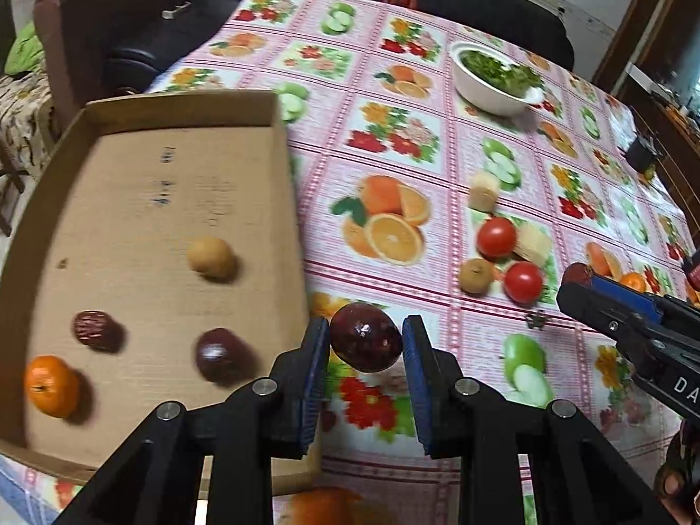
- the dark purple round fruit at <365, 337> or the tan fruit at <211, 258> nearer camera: the dark purple round fruit
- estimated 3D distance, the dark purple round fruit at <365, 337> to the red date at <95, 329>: 15.6 centimeters
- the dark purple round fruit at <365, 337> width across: 3.0 centimeters
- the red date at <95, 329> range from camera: 13.2 centimeters
